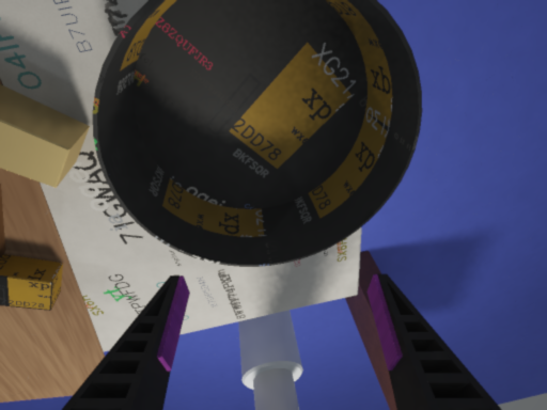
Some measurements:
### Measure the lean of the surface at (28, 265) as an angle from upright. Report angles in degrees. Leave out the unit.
0

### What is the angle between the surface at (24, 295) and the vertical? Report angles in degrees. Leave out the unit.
90

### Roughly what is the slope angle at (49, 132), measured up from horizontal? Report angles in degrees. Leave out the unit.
90

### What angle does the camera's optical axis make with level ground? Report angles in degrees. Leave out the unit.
51

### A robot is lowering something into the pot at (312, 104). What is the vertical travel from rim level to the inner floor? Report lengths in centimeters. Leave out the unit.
5.9

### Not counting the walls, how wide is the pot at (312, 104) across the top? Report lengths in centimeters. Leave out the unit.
16.0

